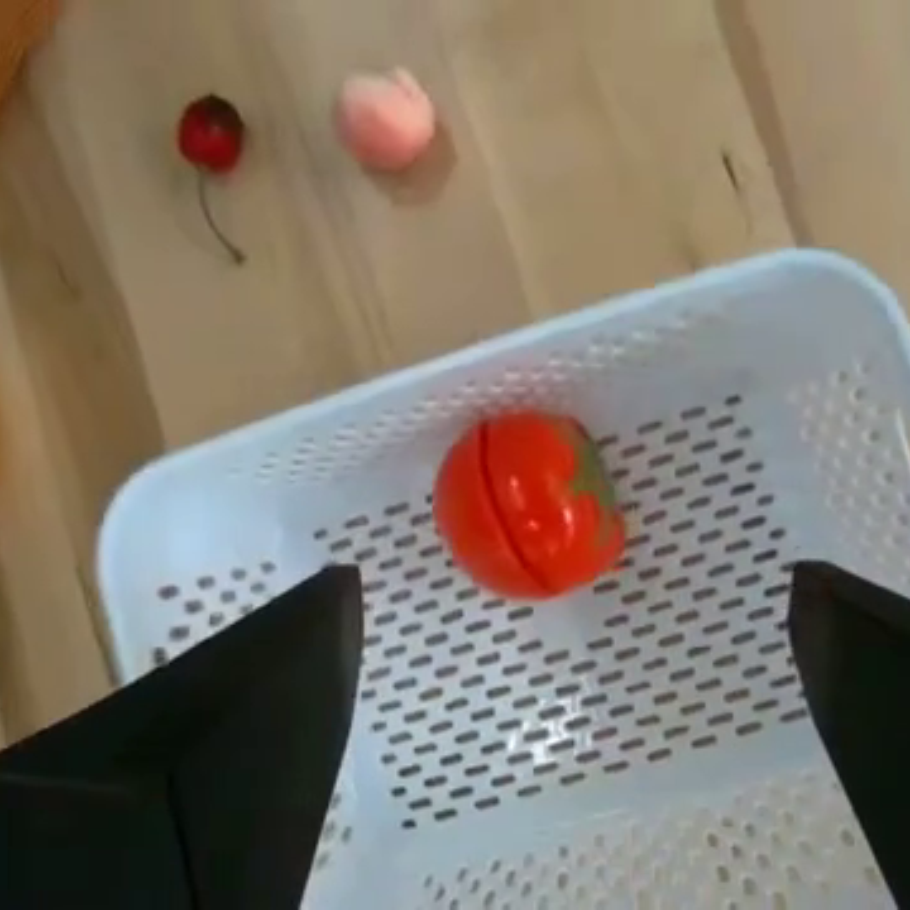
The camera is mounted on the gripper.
[request] Between the red tomato at (529, 519) and the red cherry at (208, 125), which has the larger pixel column number, counting from the image's left edge: the red tomato at (529, 519) or the red cherry at (208, 125)?
[reply] the red tomato
[request] If a tool sweeps the red tomato at (529, 519) leftward in the camera image, does the red tomato at (529, 519) get closer to the red cherry at (208, 125)?
[reply] yes
